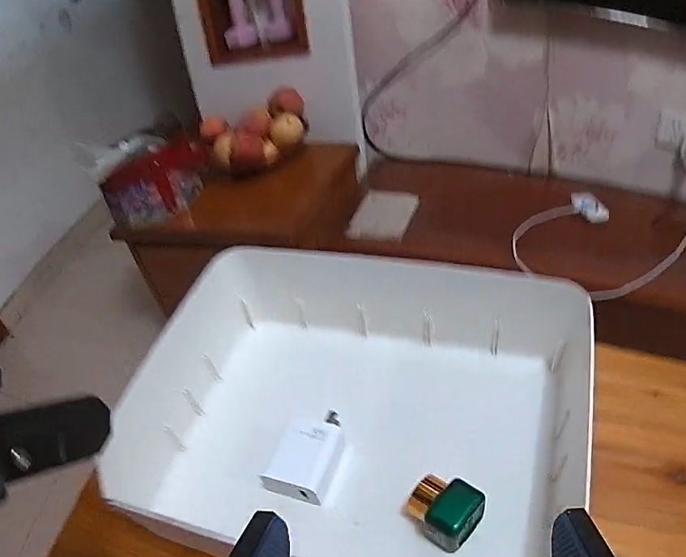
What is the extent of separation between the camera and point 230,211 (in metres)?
1.048

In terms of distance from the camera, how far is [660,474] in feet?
1.003

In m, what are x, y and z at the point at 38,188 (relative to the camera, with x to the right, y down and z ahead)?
(-1.337, -0.465, 1.893)

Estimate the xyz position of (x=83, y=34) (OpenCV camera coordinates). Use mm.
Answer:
(-1218, -1187, 1905)

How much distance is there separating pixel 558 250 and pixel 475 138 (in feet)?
1.366

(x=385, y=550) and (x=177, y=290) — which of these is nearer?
(x=385, y=550)

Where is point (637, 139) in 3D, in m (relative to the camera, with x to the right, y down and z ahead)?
(0.688, -0.377, 1.042)

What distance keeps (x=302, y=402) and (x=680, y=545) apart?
32.6 cm

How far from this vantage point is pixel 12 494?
3.809 ft

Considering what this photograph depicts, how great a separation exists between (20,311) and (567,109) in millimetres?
2101

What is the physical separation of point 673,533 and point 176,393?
0.404m

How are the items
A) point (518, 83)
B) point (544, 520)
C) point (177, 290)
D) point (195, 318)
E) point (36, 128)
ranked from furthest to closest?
point (36, 128), point (177, 290), point (518, 83), point (195, 318), point (544, 520)

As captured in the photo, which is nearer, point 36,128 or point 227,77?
point 227,77

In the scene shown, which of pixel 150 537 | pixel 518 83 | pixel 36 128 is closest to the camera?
pixel 150 537

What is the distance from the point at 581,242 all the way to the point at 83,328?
1616 mm

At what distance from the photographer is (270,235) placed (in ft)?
3.164

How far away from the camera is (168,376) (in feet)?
1.245

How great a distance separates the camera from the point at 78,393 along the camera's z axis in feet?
4.632

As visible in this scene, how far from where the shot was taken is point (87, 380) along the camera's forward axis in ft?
4.763

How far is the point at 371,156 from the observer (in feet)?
4.462

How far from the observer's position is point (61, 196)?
201.5 centimetres

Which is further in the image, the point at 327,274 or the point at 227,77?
the point at 227,77

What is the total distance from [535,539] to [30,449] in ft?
1.017
